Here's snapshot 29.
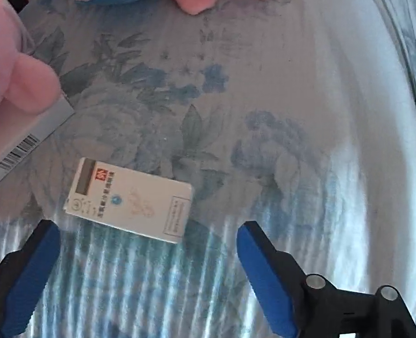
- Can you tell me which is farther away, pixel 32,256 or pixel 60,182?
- Pixel 60,182.
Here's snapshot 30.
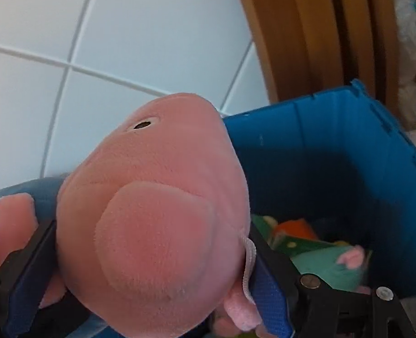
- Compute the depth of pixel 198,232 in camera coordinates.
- 8 cm.
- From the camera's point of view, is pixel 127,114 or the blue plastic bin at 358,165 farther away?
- Pixel 127,114.
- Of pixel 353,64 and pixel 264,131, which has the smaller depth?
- Pixel 264,131.
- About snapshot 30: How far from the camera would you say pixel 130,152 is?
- 10 cm.
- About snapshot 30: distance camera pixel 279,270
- 9 cm.
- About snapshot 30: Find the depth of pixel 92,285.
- 9 cm.
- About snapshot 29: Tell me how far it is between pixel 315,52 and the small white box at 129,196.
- 18 cm.
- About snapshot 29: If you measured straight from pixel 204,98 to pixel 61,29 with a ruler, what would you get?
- 13 cm.
